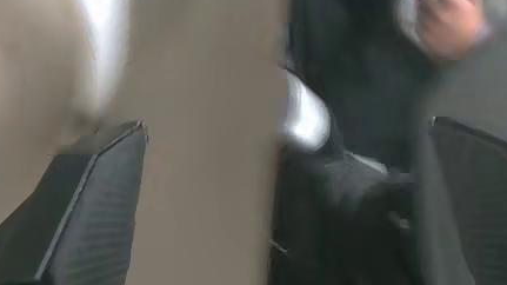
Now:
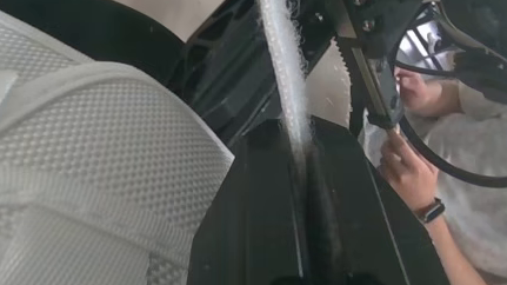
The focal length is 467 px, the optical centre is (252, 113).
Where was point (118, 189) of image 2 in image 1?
out of view
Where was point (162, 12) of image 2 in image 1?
out of view
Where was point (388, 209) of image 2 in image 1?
on the gripper
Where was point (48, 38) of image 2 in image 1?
out of view
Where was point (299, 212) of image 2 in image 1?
on the gripper
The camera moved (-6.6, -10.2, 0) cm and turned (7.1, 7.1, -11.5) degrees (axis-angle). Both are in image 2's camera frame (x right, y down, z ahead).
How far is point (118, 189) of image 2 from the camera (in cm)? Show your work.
Match in image 1: out of view, so can't triangulate
Depth ~ 8.8 cm
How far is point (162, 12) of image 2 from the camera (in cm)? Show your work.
Match in image 1: out of view, so can't triangulate
Depth ~ 20.9 cm
